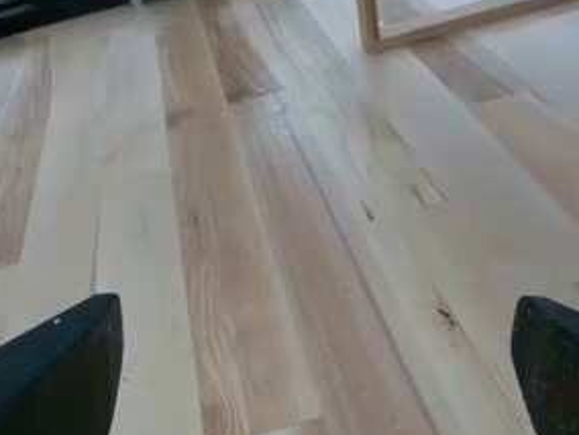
sensor-to-spot at pixel (54, 172) distance (centimeters):
42.8
closer one (the spot at pixel (1, 415), the spot at pixel (420, 407)):
spot at pixel (1, 415)
more distant of the spot at pixel (133, 209) / the spot at pixel (465, 301):
spot at pixel (133, 209)
